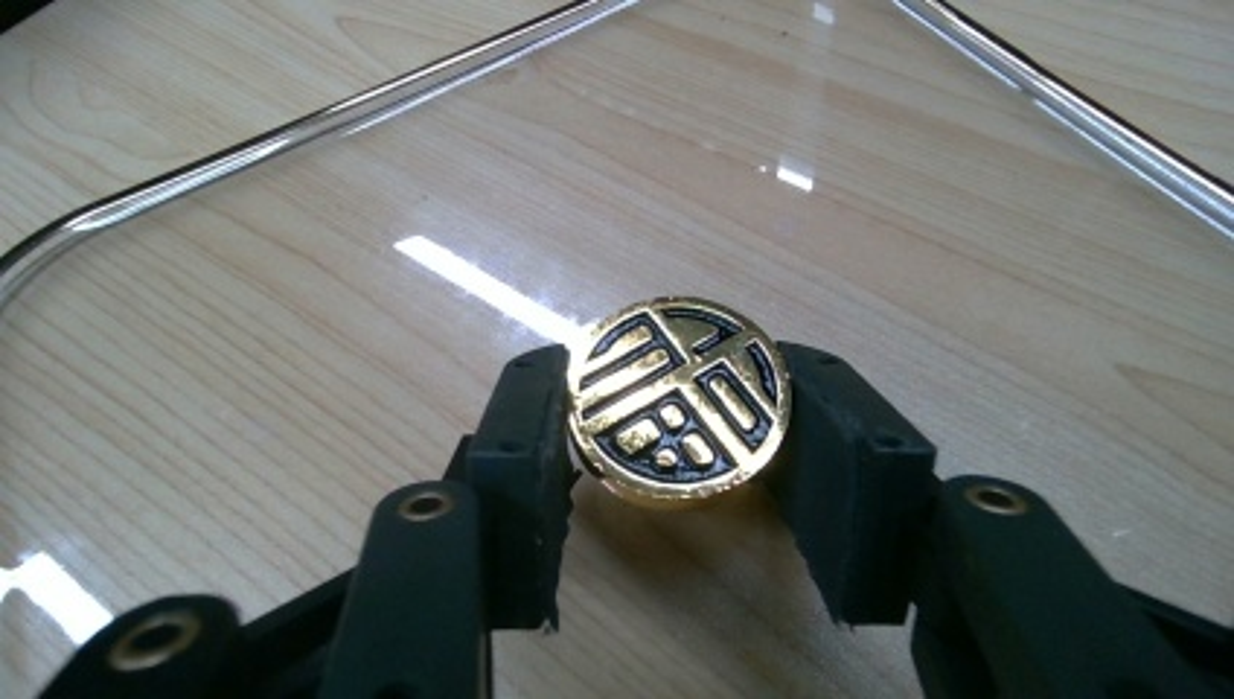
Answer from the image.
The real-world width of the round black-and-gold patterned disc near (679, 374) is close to 30 millimeters.
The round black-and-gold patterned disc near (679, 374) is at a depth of 88 millimeters.
